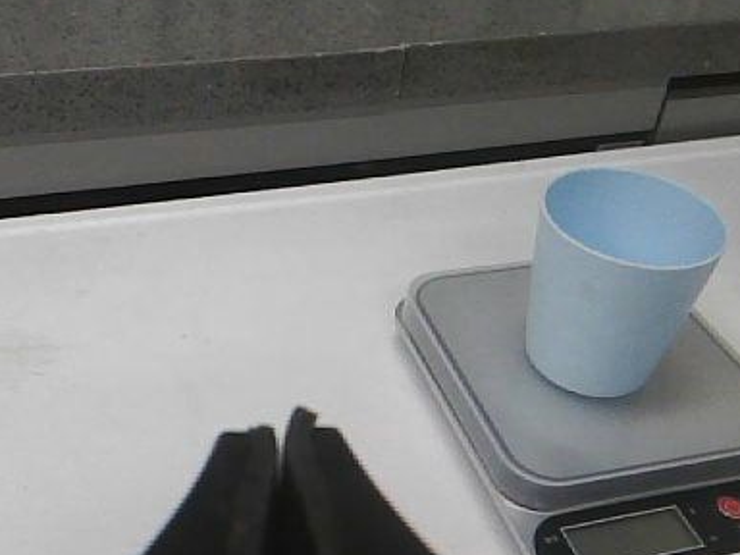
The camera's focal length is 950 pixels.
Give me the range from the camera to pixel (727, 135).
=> ~74.9 centimeters.
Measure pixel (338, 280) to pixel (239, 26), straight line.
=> ~17.1 centimeters.
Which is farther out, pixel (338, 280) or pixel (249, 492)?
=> Pixel (338, 280).
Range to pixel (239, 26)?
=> ~57.6 centimeters.
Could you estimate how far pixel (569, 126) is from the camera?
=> ~68.7 centimeters.
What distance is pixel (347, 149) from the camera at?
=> ~62.4 centimeters.
